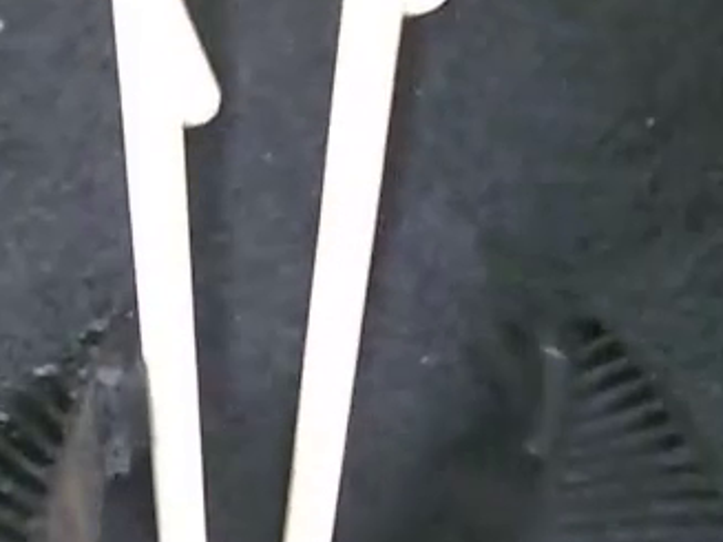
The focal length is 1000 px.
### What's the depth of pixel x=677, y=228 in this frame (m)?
I'd say 0.121 m.

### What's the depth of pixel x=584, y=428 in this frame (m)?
I'd say 0.104 m.

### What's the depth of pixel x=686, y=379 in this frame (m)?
I'd say 0.130 m.

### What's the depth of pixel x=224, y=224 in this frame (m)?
I'd say 0.111 m.

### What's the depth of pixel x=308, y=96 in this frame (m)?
I'd say 0.106 m.

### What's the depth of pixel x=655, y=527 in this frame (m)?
I'd say 0.093 m.

